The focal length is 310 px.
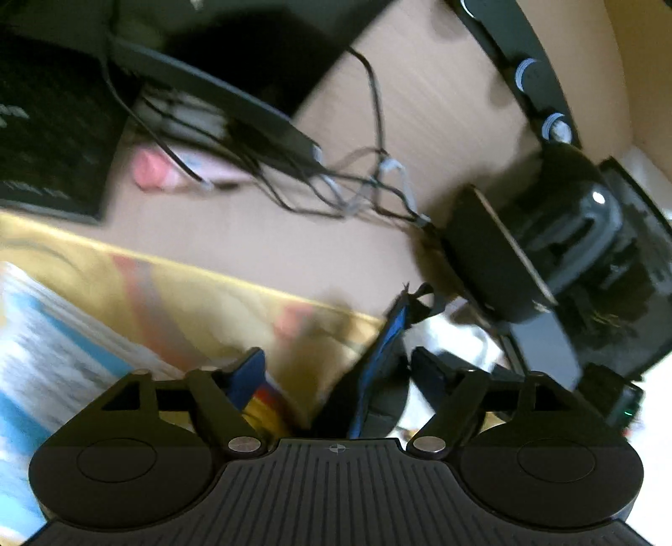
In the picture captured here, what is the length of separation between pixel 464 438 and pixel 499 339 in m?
0.550

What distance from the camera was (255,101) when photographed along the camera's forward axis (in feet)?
0.581

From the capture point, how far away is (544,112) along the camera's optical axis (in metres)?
0.371

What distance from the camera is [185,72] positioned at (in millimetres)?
148

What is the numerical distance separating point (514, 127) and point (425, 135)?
0.561 ft

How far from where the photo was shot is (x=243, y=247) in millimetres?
250

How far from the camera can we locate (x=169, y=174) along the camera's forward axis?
202 millimetres

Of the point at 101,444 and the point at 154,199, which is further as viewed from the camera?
the point at 154,199

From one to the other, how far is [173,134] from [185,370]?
21.6cm

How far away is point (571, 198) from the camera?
12.19 inches

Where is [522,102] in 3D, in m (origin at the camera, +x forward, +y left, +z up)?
(0.372, -0.292, 0.275)

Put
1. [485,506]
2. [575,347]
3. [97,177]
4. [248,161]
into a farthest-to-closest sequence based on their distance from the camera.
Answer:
[575,347] → [248,161] → [97,177] → [485,506]

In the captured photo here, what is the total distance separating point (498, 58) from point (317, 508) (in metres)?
0.488

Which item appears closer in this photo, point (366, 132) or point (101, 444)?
point (101, 444)

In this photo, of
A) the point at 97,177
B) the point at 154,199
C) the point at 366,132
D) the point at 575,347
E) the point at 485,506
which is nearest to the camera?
the point at 485,506

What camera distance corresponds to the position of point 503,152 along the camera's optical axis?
0.461 m

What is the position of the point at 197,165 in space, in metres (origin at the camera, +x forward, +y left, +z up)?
(0.223, 0.111, 0.090)

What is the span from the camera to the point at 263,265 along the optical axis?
0.834 ft

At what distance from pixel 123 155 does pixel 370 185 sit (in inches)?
9.88

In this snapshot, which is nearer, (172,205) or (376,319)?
(172,205)

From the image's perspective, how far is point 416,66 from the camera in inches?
12.63

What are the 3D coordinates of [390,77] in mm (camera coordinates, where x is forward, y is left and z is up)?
(331, -68, 251)

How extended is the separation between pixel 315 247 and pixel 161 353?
0.652 feet
